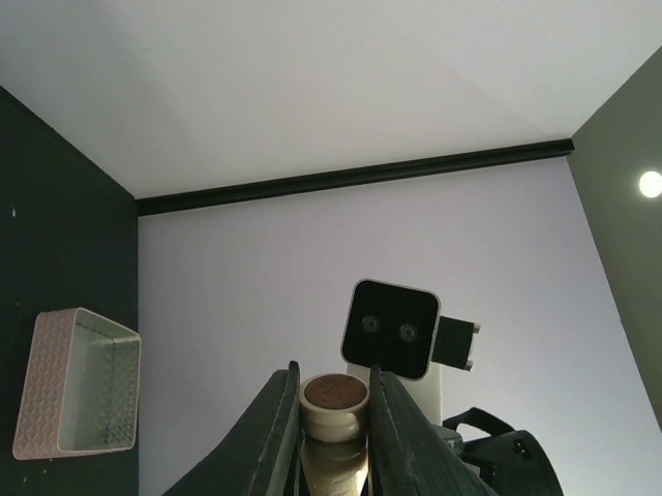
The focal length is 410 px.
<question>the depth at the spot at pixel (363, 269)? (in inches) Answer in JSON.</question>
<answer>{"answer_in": 33.3}</answer>
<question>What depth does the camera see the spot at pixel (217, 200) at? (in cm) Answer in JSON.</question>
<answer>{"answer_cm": 88.0}</answer>
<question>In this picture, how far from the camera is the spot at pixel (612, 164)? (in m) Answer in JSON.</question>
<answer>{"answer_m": 0.766}</answer>
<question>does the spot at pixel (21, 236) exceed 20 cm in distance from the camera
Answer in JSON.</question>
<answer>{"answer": true}</answer>
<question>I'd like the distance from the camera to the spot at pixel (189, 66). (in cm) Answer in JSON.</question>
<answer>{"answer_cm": 55.1}</answer>
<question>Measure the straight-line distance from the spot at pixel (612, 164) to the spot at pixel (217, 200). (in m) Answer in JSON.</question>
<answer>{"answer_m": 0.793}</answer>
